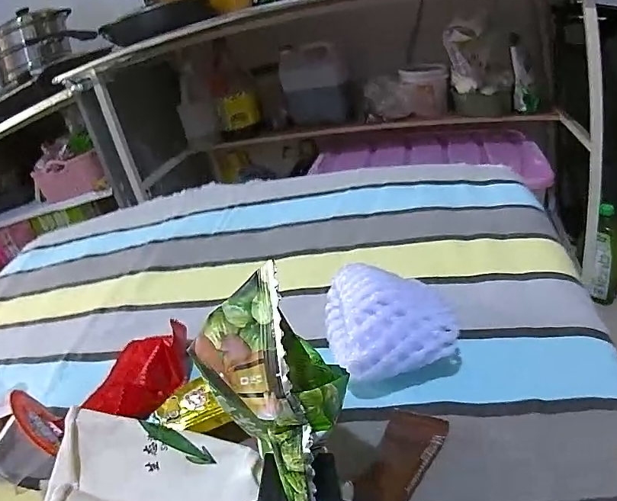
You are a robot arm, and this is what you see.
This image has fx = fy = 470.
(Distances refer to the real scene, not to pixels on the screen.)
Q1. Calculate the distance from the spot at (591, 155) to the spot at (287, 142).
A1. 77.6 cm

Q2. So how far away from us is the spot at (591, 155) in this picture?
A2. 78.9 cm

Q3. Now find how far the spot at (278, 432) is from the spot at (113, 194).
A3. 108.1 cm

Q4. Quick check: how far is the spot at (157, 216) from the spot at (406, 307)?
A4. 34.4 cm

